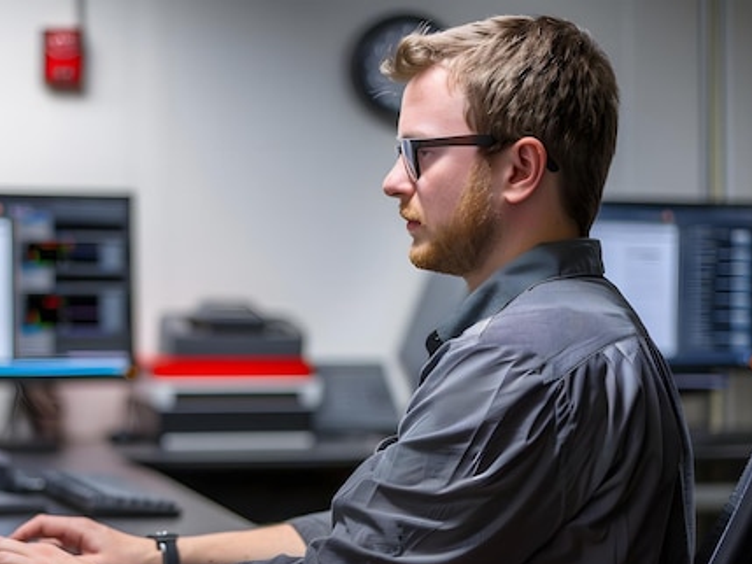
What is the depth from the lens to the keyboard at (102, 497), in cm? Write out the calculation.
Edge pixels: (41, 489), (180, 507)
Real span parallel to the image plane ≈ 21.8 cm
Apparent span = √((180 - 41)² + (507 - 489)²) = 140 px
Focal length ≈ 1380 px
Depth = focal length · real span / apparent span = 1380 · 21.8 / 140 = 214.9 cm
